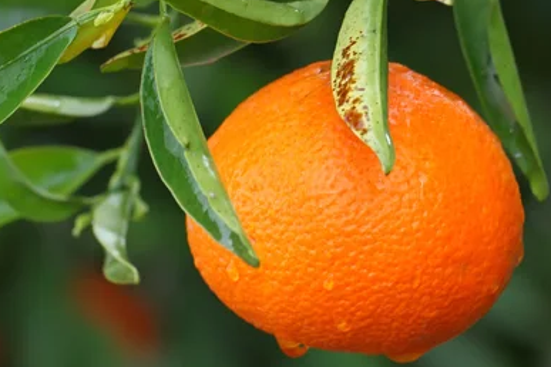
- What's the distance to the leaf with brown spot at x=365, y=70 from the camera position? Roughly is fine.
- roughly 375 millimetres
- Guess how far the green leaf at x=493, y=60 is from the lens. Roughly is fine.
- roughly 442 millimetres
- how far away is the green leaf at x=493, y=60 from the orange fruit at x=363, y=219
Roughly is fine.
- roughly 60 millimetres
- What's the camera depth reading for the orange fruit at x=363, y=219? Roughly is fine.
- roughly 403 millimetres
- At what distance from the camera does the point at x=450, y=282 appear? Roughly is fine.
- roughly 412 millimetres
